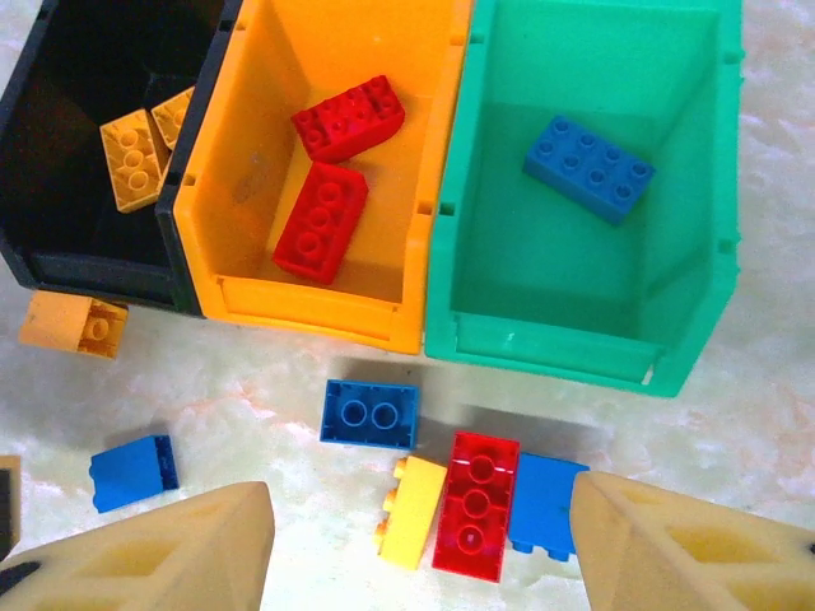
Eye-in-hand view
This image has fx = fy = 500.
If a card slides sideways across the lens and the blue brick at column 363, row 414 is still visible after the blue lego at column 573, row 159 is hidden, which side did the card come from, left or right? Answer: right
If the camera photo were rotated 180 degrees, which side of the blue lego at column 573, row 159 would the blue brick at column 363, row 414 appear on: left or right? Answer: right
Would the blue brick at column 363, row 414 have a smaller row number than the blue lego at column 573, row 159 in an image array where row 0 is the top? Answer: no
